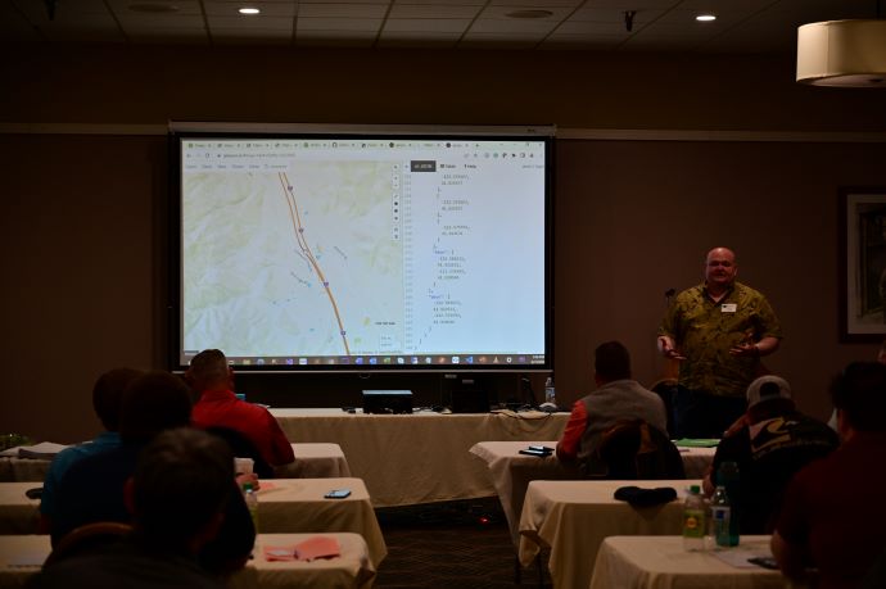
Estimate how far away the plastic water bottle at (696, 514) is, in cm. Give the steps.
Opposite edges: (697, 484), (693, 551)
Real span ≈ 21.1 cm
Span in the image = √((697 − 693)² + (551 − 484)²) = 67 px
Focal length ≈ 1280 px
Depth = focal length × real span ÷ span in the image = 1280 × 21.1 ÷ 67 = 403.1 cm
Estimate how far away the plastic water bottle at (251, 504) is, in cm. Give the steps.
Opposite edges: (249, 485), (255, 529)
Real span ≈ 15.7 cm
Span in the image = √((255 − 249)² + (529 − 485)²) = 44 px
Depth = focal length × real span ÷ span in the image = 1280 × 15.7 ÷ 44 = 456.7 cm
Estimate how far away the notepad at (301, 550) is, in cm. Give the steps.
Opposite edges: (264, 555), (339, 545)
Real span ≈ 22.9 cm
Span in the image = √((339 − 264)² + (555 − 545)²) = 76 px
Depth = focal length × real span ÷ span in the image = 1280 × 22.9 ÷ 76 = 385.7 cm
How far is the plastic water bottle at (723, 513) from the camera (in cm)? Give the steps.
Opposite edges: (719, 485), (726, 547)
Real span ≈ 19.8 cm
Span in the image = √((726 − 719)² + (547 − 485)²) = 62 px
Depth = focal length × real span ÷ span in the image = 1280 × 19.8 ÷ 62 = 408.8 cm
